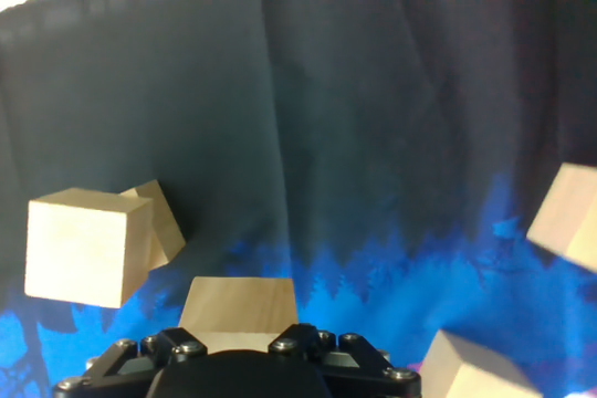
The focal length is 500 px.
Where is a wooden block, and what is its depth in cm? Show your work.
Location: (90, 231)
Endpoints: (28, 243), (148, 252)
Size in the image = √((148 - 28)² + (252 - 243)²) = 120 px
Actual size ≈ 7.5 cm
Depth = focal length × actual size / size in the image = 500 × 7.5 / 120 = 31.2 cm
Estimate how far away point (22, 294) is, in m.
0.43
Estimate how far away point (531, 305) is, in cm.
39.4
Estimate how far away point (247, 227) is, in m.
0.41
